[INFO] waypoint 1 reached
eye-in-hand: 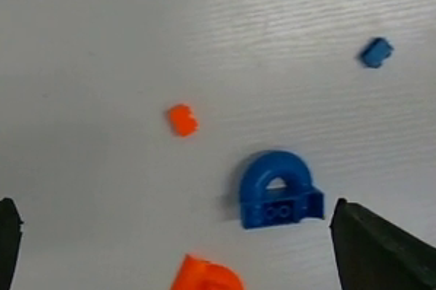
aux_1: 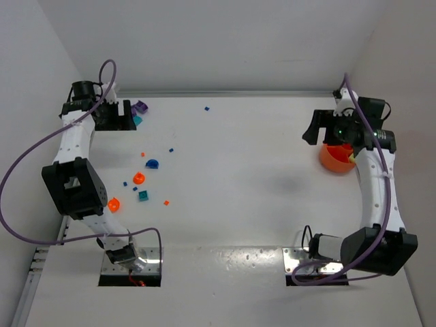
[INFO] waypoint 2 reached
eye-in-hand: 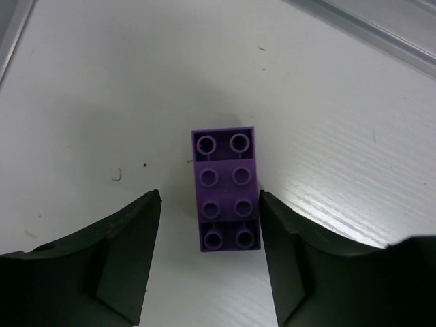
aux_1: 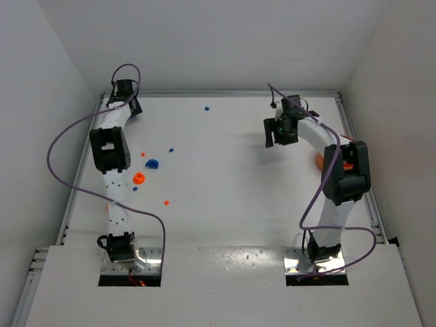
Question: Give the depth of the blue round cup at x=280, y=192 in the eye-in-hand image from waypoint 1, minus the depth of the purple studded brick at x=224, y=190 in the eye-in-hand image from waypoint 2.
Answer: 19.0 cm

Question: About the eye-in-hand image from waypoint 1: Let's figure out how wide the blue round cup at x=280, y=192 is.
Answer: approximately 4.6 cm

